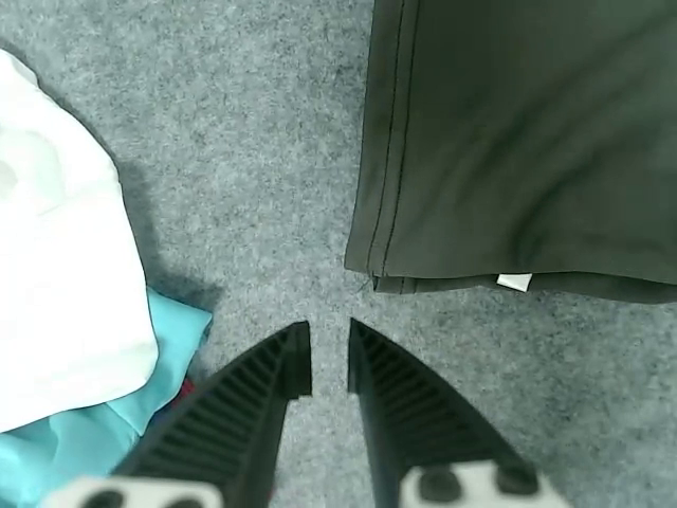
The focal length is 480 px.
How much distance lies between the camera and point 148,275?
232 millimetres

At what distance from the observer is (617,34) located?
202mm

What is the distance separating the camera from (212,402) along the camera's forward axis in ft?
0.314

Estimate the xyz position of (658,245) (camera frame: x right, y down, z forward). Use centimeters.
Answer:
(14.1, -0.4, 21.1)

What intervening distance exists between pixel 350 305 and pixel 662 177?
5.83 inches

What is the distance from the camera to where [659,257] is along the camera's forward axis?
0.695 ft

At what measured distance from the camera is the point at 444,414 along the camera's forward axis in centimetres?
9.4

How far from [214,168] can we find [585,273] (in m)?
0.176

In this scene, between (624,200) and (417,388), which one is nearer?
(417,388)

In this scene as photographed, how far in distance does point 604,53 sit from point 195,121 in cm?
18.1

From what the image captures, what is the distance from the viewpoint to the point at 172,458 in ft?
0.264

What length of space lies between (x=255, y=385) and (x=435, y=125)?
5.88 inches

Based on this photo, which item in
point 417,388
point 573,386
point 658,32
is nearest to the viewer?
point 417,388

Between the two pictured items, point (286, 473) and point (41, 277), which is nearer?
point (41, 277)

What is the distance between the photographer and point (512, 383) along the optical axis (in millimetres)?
233

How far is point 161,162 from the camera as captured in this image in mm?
223

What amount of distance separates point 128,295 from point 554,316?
19.6cm

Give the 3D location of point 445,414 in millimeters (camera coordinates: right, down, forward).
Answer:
(21, 31, 94)

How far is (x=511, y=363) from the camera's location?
0.232 m

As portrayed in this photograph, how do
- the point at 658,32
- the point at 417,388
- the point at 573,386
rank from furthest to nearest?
the point at 573,386 → the point at 658,32 → the point at 417,388

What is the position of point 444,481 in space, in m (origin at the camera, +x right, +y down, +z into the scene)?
(0.017, 0.036, 0.076)

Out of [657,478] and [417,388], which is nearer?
[417,388]

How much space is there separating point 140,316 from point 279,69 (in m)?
0.127
